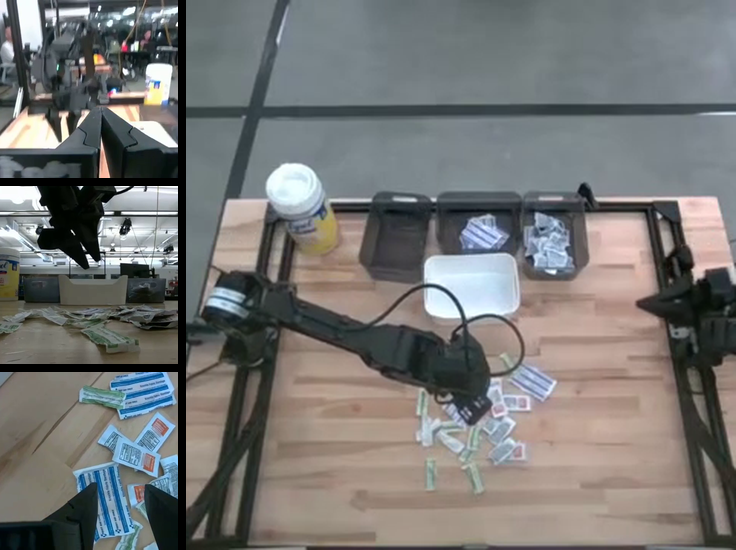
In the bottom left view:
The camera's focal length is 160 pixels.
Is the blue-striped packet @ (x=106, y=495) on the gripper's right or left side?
left
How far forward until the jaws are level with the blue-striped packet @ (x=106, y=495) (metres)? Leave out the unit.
0.066
